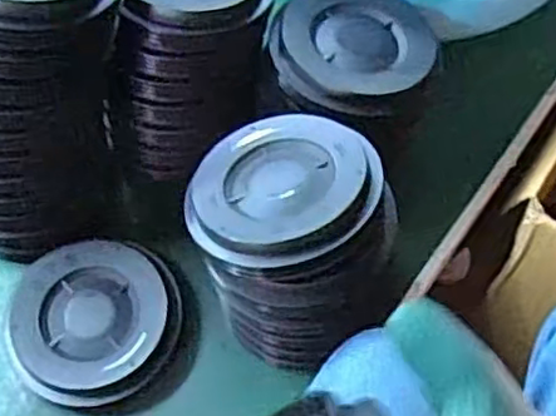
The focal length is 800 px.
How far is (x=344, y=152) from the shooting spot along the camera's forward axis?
497mm

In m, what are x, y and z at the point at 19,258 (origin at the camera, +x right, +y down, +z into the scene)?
(-0.191, 0.038, 0.594)

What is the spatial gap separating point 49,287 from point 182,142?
0.482ft

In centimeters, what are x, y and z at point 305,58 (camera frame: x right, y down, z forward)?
(1.9, -10.3, 55.4)

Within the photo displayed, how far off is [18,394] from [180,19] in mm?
283

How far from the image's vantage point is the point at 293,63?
55.2 cm

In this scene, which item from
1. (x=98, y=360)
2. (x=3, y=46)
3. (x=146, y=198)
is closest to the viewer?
(x=3, y=46)

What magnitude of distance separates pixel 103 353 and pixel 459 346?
1.180 feet

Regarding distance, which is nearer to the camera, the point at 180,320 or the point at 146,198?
the point at 180,320

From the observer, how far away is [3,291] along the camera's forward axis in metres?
0.598

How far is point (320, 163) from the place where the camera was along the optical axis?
0.496 meters

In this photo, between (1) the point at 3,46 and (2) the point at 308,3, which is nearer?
(1) the point at 3,46

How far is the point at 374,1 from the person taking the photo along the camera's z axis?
0.585m

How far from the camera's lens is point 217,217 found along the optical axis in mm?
486

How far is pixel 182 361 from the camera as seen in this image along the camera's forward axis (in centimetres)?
56.9

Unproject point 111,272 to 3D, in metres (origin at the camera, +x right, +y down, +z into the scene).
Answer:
(-0.120, 0.047, 0.580)

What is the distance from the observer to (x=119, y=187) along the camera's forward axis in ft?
2.036

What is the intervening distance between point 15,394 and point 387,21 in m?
0.373

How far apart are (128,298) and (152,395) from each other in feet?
0.230

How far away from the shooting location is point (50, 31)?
1.667 feet

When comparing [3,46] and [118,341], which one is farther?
[118,341]

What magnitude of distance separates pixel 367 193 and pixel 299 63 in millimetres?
119

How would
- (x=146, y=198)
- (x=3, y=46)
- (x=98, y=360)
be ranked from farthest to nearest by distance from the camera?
(x=146, y=198) > (x=98, y=360) > (x=3, y=46)
